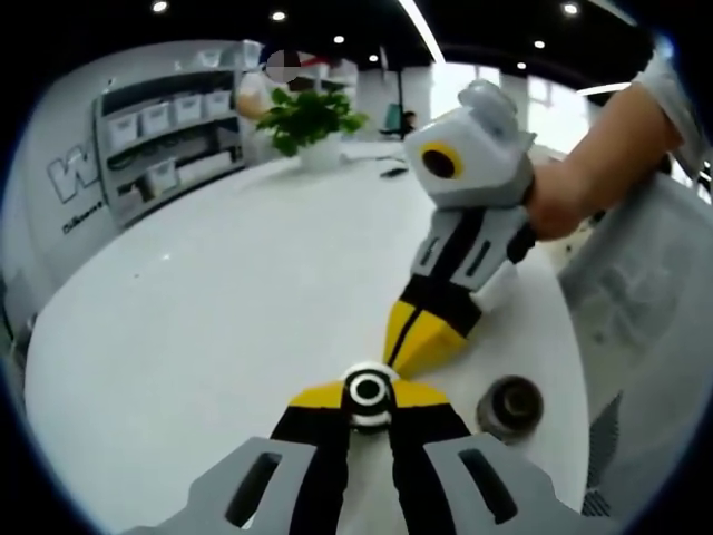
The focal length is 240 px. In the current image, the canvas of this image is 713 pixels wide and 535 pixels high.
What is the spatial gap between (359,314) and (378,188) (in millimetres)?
373

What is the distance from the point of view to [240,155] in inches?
87.79

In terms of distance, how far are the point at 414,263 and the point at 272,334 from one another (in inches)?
4.93

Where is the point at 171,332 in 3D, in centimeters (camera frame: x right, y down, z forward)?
(-19.3, 5.8, 17.3)

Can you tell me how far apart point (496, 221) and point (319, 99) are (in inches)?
27.95

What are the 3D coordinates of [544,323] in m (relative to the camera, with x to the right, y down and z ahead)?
(0.160, 0.044, 0.164)

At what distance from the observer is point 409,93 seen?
3552 millimetres

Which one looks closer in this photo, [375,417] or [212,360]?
[375,417]

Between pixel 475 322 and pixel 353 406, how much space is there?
84mm

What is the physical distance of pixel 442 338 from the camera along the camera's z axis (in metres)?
0.126

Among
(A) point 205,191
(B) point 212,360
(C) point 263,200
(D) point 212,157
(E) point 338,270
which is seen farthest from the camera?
(D) point 212,157

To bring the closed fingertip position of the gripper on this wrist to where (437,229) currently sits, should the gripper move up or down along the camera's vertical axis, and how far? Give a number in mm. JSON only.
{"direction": "up", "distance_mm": 93}

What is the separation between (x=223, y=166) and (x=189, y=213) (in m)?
2.041

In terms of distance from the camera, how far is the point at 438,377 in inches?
5.52

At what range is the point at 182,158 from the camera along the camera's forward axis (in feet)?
5.582

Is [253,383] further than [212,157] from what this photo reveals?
No

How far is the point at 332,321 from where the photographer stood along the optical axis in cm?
18.7

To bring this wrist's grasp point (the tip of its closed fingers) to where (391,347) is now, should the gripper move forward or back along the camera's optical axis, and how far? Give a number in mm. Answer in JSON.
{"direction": "forward", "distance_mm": 30}

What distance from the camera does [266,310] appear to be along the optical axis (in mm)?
200

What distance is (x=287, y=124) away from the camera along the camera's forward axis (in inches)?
23.59

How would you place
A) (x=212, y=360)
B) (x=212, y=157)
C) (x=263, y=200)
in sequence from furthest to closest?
(x=212, y=157) > (x=263, y=200) > (x=212, y=360)

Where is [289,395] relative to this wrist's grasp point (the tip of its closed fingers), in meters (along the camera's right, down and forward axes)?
(-0.052, 0.020, 0.019)

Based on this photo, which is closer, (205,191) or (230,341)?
(230,341)

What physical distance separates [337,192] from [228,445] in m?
0.478

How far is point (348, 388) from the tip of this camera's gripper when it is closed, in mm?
15

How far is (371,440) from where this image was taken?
109mm

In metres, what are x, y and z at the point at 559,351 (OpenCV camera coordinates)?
(0.160, 0.063, 0.138)
